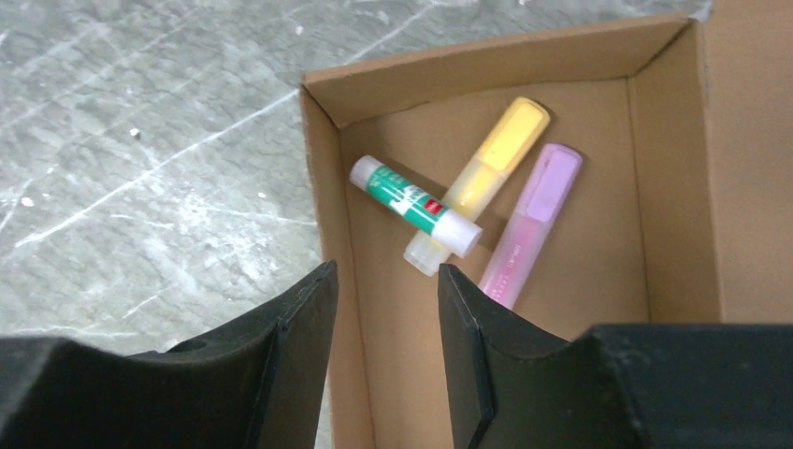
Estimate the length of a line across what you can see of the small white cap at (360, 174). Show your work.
Actual size ≈ 1.9 cm
Edges: (354, 184), (373, 157)
Size in pixels = √((373 − 354)² + (184 − 157)²) = 33 px
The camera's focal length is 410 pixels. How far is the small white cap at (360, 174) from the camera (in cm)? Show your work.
Distance from the camera = focal length × actual size ÷ size in pixels = 410 × 1.9 ÷ 33 = 23.6 cm
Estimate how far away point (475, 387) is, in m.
0.072
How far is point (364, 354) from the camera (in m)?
0.261
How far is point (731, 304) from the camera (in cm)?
18.4
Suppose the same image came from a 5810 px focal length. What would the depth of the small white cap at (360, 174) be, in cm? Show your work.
Distance from the camera = focal length × actual size ÷ size in pixels = 5810 × 1.9 ÷ 33 = 334.5 cm
